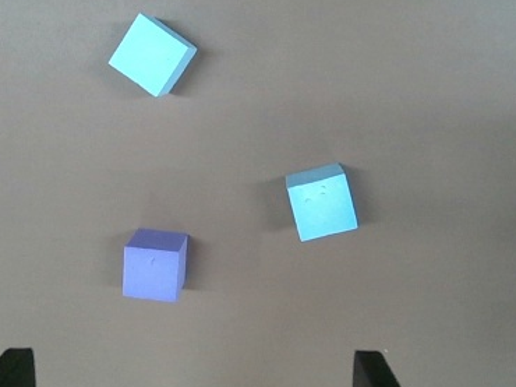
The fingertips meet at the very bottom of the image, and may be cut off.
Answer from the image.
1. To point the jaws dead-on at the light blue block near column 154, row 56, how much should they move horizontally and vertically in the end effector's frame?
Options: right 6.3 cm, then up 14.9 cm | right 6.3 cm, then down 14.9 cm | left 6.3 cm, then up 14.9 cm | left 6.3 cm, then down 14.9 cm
left 6.3 cm, then up 14.9 cm
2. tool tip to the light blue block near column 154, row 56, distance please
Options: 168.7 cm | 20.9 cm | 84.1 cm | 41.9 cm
41.9 cm
